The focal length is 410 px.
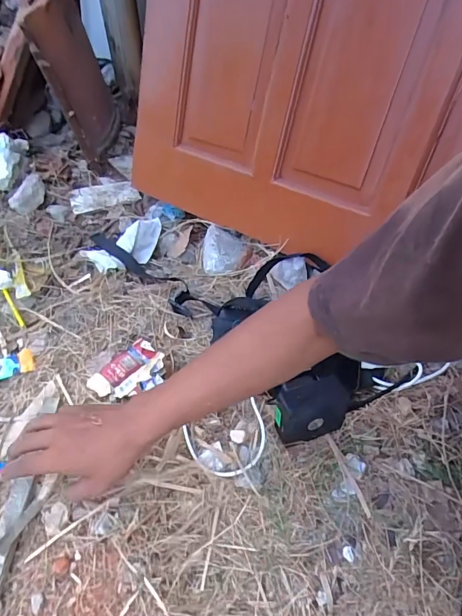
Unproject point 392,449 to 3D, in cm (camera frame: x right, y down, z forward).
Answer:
(19.4, 17.0, 48.3)

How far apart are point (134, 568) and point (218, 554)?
83 millimetres

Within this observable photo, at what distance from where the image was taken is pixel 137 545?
39.9cm

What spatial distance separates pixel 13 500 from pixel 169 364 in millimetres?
245

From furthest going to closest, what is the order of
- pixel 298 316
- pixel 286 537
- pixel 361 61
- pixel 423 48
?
pixel 361 61 > pixel 423 48 > pixel 286 537 > pixel 298 316

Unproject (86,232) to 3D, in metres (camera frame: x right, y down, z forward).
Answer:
(-0.295, -0.152, 0.830)

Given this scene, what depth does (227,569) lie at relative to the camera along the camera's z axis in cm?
38.7

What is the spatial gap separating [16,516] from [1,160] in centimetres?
78.7

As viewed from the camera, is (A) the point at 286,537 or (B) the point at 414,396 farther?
(B) the point at 414,396

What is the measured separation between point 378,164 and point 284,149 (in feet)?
0.459

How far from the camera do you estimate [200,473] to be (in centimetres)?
46.4

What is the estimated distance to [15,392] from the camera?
1.779 ft

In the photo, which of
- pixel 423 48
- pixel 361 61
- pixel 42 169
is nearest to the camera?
pixel 423 48

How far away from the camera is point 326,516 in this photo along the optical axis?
421mm

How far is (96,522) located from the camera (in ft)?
1.375

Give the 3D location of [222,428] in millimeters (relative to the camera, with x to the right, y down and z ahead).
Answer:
(-11, 152, 507)

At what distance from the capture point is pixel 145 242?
0.774m

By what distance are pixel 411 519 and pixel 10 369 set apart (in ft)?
1.757

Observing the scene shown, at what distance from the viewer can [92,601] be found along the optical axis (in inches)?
14.66

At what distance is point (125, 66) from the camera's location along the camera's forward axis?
40.57 inches

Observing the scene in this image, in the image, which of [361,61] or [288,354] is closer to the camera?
[288,354]

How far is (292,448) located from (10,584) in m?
0.325
